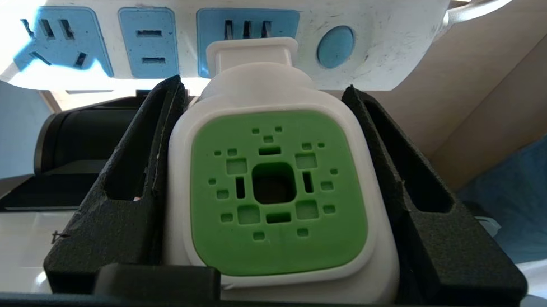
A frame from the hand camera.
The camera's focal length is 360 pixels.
lens-to-blue button seen at x=336, y=46 distance - 0.17 m
true width of the blue button seen at x=336, y=46 - 0.02 m
